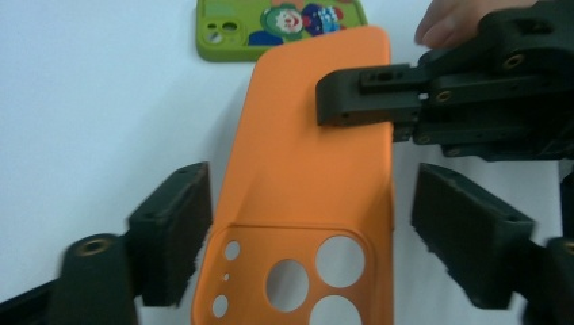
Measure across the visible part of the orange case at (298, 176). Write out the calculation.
Real size ≈ 6.0 cm
Endpoints: (225, 176), (390, 176)
Size in pixels = 390 - 225 = 165 px
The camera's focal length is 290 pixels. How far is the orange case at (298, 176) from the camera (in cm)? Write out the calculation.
Distance from the camera = focal length * real size / size in pixels = 290 * 6.0 / 165 = 10.5 cm
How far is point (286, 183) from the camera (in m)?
0.101
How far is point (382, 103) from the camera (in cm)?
9.7
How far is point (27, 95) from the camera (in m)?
0.201
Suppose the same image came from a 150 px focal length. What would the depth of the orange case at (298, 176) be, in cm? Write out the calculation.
Distance from the camera = focal length * real size / size in pixels = 150 * 6.0 / 165 = 5.5 cm
